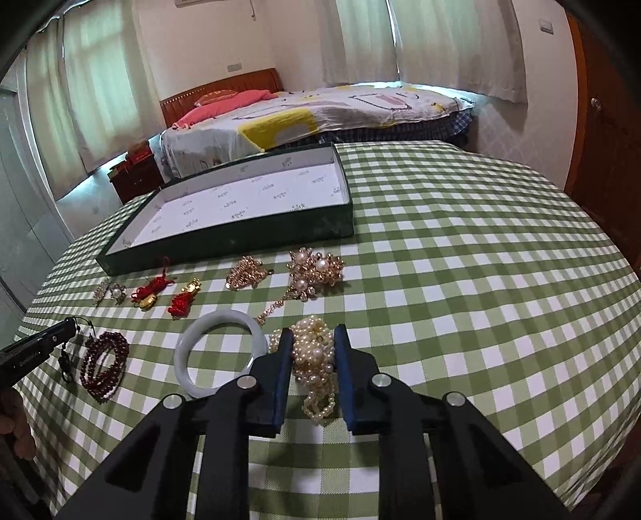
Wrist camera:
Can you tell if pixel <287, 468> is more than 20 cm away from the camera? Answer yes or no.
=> No.
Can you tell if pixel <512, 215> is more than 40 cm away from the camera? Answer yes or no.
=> No.
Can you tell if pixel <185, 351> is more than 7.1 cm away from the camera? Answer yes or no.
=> Yes.
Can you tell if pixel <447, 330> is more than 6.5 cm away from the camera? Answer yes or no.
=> Yes.
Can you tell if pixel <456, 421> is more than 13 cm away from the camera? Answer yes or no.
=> No.
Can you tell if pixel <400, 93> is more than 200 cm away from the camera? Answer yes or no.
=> No.
